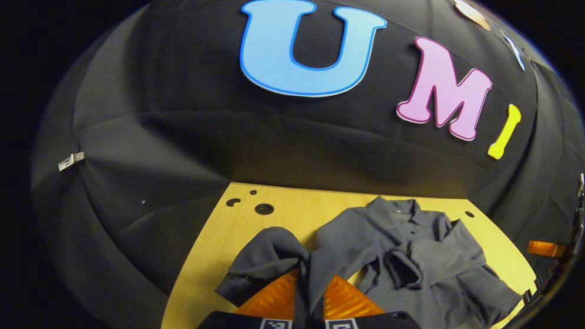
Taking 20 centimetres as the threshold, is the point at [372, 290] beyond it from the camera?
Yes

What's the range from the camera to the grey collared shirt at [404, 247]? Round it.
About 34 centimetres from the camera.

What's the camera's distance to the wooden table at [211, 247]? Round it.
I'd estimate 35 centimetres.

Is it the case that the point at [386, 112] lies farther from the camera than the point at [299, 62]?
Yes

